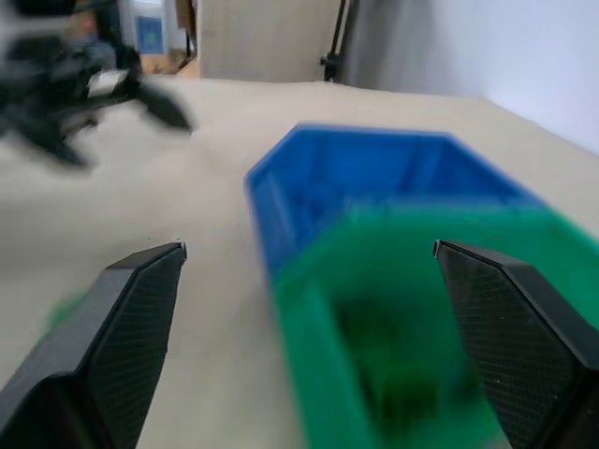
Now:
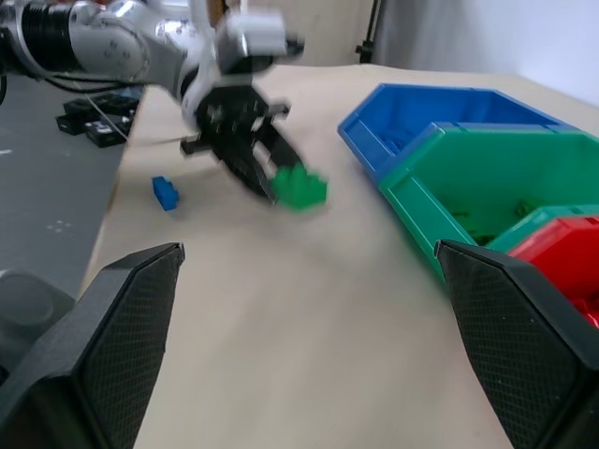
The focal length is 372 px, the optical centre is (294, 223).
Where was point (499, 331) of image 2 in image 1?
on the gripper
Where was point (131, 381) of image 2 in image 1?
on the gripper
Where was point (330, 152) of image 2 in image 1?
[238, 209]
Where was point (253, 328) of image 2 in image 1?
out of view
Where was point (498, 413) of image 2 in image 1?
on the gripper
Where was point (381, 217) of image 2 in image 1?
[274, 326]
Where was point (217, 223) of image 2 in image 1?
[20, 344]
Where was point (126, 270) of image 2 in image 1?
on the gripper
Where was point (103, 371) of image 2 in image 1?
on the gripper
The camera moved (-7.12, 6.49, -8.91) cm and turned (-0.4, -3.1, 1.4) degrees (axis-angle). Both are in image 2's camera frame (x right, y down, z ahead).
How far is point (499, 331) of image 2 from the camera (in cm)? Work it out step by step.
Match in image 1: it moves with the camera, so can't triangulate
Estimated depth ≈ 7.4 cm
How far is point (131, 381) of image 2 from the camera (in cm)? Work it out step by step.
Match in image 1: it moves with the camera, so can't triangulate
Estimated depth ≈ 6.8 cm
